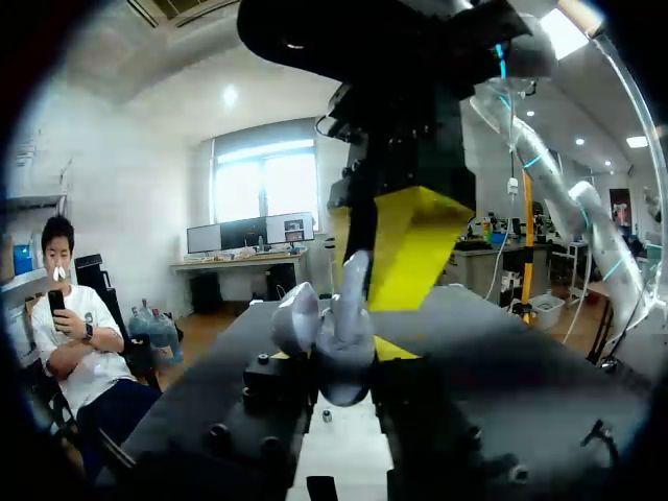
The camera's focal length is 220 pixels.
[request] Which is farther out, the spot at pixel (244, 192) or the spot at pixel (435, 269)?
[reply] The spot at pixel (244, 192)
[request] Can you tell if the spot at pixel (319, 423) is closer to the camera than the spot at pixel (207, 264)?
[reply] Yes
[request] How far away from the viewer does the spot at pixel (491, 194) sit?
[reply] 2.59 m
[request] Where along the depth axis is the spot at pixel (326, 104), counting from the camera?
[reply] 2.31 m
